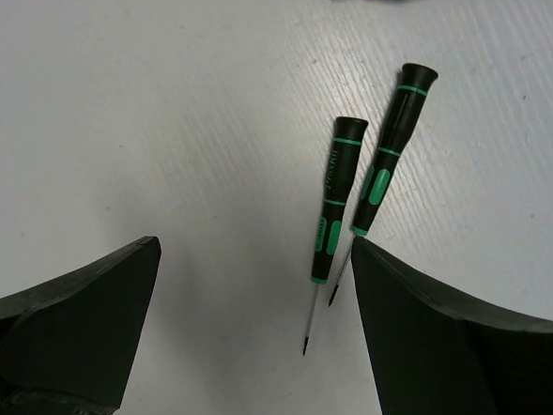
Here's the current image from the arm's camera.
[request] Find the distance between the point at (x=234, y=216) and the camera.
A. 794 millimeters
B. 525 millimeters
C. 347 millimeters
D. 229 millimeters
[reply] D
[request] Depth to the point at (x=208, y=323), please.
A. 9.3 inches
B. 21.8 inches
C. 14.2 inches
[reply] A
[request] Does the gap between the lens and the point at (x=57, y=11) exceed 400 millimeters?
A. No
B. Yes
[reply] A
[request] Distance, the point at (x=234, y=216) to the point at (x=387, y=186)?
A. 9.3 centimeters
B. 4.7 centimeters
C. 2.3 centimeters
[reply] A
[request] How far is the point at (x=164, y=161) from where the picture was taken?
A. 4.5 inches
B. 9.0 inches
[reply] B
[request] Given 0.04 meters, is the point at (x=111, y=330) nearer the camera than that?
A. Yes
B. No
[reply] B
